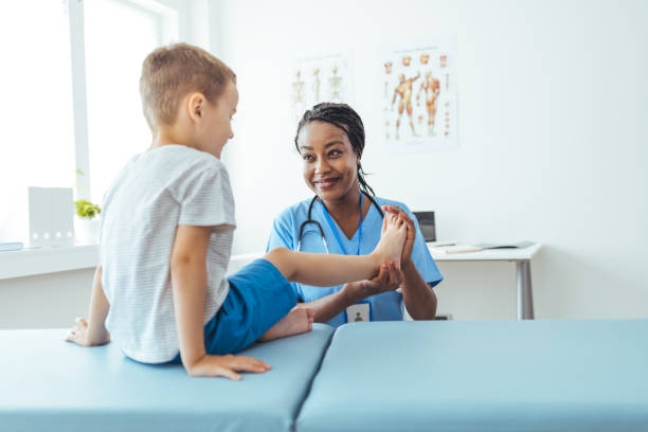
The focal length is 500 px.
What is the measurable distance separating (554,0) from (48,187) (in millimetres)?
2606

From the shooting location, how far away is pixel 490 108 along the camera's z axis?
9.03ft

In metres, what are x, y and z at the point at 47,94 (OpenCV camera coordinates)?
(-1.31, -0.57, 2.39)

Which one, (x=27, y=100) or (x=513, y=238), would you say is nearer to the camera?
(x=27, y=100)

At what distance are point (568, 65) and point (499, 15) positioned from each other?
1.48ft

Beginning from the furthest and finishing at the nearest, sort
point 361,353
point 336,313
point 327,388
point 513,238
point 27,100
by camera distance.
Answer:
point 513,238 → point 27,100 → point 336,313 → point 361,353 → point 327,388

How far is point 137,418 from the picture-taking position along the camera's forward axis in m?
0.61

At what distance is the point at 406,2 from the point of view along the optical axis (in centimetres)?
289

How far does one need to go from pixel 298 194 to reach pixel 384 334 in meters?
2.28

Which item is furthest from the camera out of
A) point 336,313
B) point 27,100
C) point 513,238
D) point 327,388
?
point 513,238

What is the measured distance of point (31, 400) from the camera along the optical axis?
2.15 ft

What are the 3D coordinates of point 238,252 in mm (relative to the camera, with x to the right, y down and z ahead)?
(-557, 239, 3301)

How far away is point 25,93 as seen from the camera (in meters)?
2.31

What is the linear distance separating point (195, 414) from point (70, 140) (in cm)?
223

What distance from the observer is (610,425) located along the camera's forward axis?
56 centimetres

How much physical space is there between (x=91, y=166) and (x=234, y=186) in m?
0.87

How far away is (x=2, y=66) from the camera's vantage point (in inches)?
87.5

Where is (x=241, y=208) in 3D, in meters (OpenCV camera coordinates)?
(-0.53, -0.05, 3.24)

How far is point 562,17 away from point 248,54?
1828mm

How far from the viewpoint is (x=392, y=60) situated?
115 inches

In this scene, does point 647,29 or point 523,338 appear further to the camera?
point 647,29

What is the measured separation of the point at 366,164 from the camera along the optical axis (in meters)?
2.98

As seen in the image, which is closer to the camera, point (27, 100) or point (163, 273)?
point (163, 273)
